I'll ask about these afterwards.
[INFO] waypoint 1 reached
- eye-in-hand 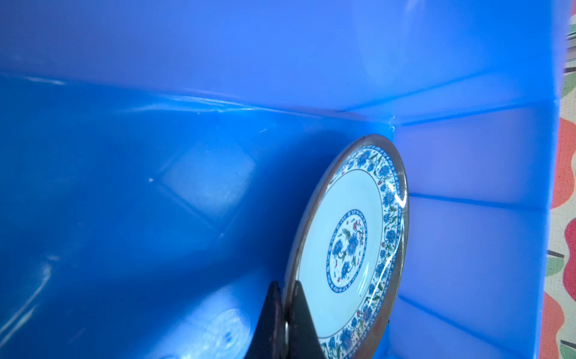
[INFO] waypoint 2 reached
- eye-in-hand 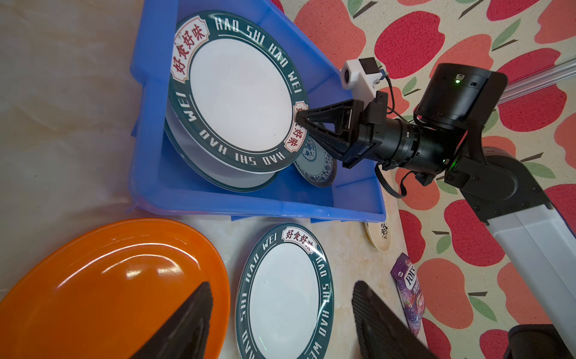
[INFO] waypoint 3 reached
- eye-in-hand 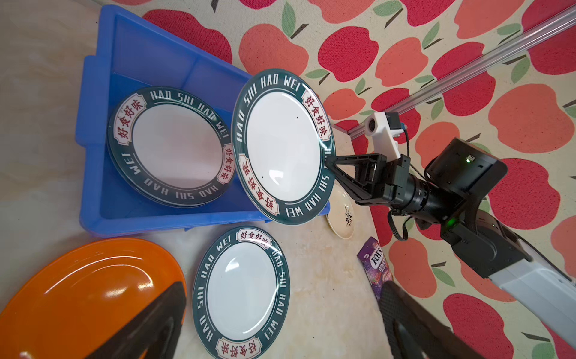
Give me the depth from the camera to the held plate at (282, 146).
Close to 0.259 m.

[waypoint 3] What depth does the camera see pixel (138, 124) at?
0.272 m or so.

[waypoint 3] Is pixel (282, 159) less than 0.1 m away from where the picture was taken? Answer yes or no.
No.

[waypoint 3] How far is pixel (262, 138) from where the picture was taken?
Roughly 0.234 m.

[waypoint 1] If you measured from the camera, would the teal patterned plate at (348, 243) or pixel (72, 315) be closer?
Pretty sure it's pixel (72, 315).

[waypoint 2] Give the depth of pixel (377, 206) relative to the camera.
The depth is 0.348 m.

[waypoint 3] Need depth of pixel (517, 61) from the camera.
Around 0.582 m.

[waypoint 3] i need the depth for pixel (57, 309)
The camera is 0.190 m from pixel (57, 309).

